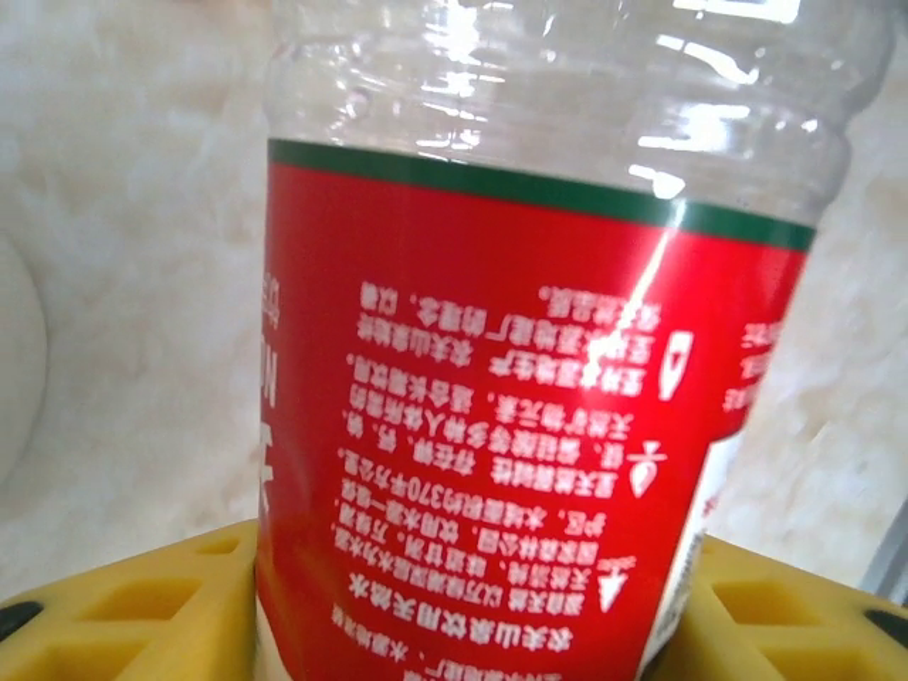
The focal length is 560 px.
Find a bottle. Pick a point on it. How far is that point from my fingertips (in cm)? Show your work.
Where the fingertips would meet: at (449, 548), depth ≈ 9.4 cm
Bottle: at (546, 206), depth ≈ 4.4 cm
Ahead = object depth − fingertip depth = 4.4 − 9.4 = -5.0 cm
Right of the fingertips ≈ 0.7 cm
Down from the fingertips ≈ -4.5 cm
Total distance = √(ahead² + right² + down²) = √((-5.0)² + 0.7² + (-4.5)²) = 6.8 cm
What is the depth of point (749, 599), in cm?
7.0
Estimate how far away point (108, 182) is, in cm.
28.7
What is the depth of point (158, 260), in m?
0.28
